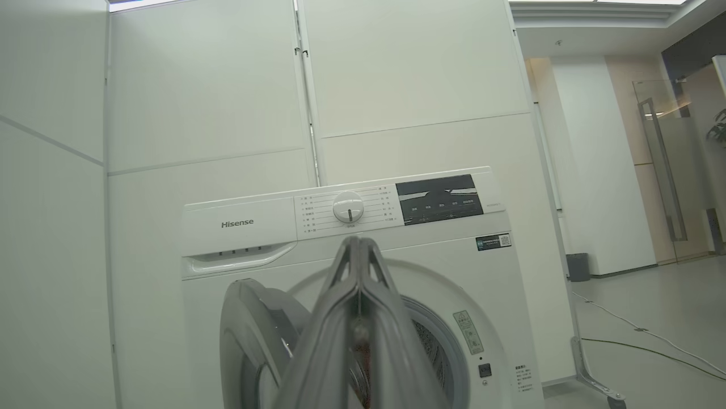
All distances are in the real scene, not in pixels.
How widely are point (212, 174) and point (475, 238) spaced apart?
0.805m

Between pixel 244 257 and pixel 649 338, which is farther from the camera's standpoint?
pixel 649 338

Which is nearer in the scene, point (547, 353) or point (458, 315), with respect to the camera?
point (458, 315)

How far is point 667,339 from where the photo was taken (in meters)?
1.234

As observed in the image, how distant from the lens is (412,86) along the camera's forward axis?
3.018ft

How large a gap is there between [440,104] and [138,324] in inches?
47.14

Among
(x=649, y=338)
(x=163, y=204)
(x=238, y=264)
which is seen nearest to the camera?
(x=238, y=264)

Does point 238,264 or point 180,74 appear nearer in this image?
point 238,264

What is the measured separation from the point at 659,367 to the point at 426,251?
4.610 feet

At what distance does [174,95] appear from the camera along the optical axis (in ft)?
2.919

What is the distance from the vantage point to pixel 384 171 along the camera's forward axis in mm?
920

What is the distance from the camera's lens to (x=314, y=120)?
903 mm

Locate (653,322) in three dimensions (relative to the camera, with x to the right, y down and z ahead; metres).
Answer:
(1.606, 0.669, 1.437)

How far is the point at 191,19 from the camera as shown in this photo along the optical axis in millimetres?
914

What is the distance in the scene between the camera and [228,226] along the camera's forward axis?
0.396m

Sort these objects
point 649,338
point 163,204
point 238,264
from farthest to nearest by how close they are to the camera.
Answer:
point 649,338, point 163,204, point 238,264

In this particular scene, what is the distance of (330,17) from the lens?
926 mm

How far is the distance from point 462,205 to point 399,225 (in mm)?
110

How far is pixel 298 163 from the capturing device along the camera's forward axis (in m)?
0.908

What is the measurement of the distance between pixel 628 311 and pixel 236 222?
7.574 ft

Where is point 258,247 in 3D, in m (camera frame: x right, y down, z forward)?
(-0.147, 0.068, 0.397)

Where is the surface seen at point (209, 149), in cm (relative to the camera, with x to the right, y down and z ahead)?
(-48.9, -16.3, 88.3)

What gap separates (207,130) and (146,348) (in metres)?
0.711
